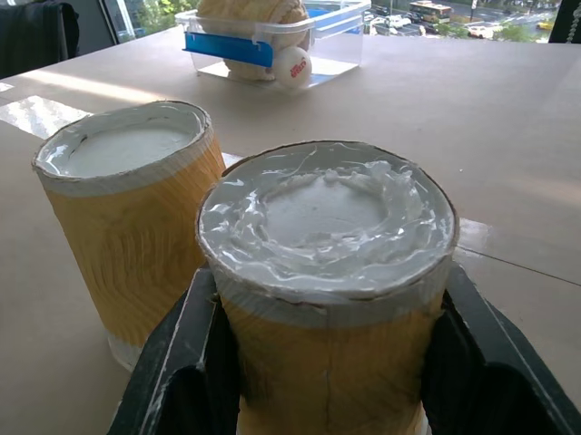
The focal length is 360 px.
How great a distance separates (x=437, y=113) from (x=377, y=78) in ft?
0.360

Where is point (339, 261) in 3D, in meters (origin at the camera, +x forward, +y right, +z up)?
(0.061, 0.009, -0.007)

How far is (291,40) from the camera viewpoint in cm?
38.4

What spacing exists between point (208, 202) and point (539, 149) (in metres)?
0.285

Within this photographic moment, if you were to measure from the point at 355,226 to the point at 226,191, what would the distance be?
0.028 m

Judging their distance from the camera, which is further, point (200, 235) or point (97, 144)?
point (97, 144)

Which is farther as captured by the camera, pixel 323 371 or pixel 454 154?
pixel 454 154

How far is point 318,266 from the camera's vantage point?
0.060 m

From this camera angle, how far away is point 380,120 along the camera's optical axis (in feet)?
1.087

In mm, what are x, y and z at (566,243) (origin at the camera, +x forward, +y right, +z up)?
(187, 147, -13)

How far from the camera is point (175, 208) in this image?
0.360 feet

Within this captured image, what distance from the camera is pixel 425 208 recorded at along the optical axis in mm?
69

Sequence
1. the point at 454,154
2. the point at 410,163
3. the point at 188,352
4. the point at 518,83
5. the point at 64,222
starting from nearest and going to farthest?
the point at 188,352, the point at 410,163, the point at 64,222, the point at 454,154, the point at 518,83

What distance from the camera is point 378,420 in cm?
6.9

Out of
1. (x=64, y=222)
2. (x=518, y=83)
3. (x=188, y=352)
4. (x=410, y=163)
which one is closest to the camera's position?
(x=188, y=352)

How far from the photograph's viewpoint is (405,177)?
7.6cm

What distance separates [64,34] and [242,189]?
104.7 centimetres

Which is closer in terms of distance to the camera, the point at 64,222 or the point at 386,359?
the point at 386,359

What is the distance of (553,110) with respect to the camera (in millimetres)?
319

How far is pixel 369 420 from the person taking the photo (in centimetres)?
6.8

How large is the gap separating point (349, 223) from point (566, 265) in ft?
0.545

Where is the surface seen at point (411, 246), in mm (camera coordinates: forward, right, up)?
(62, 22, -5)

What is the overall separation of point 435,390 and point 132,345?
0.112 m
